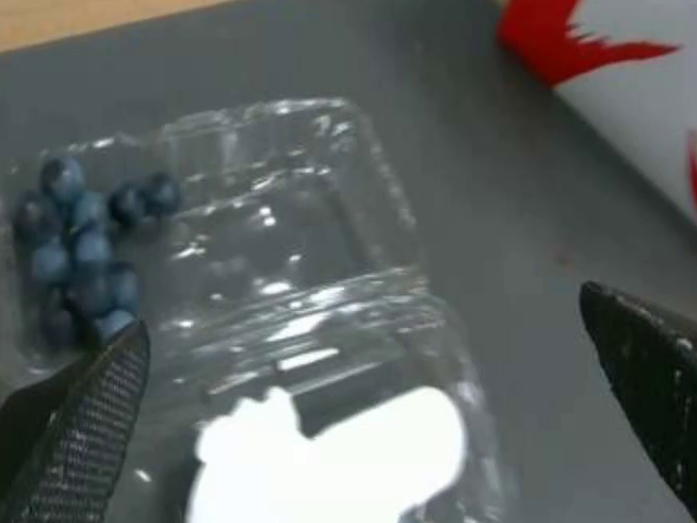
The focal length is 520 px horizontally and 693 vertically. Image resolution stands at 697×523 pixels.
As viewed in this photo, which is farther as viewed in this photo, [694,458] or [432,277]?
[432,277]

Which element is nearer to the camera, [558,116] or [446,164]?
[446,164]

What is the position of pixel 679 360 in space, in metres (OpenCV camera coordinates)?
(0.055, 0.012, 0.088)

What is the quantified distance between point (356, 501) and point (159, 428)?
92 millimetres

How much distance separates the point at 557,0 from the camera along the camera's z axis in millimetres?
434

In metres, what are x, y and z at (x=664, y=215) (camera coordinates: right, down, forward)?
(0.246, -0.027, 0.419)

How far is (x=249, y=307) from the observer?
0.272 meters

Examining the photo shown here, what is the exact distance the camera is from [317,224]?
1.028 ft

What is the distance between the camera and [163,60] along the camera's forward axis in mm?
349

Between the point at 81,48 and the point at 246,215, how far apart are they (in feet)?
0.487

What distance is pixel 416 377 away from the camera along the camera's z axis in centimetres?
28.1

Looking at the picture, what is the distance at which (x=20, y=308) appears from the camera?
0.773 ft

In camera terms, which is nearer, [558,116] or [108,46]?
[108,46]

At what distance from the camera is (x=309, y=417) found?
252 millimetres

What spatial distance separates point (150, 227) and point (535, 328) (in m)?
0.232

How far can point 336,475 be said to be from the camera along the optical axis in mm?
214

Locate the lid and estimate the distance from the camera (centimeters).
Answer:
(346, 481), 21.5 centimeters
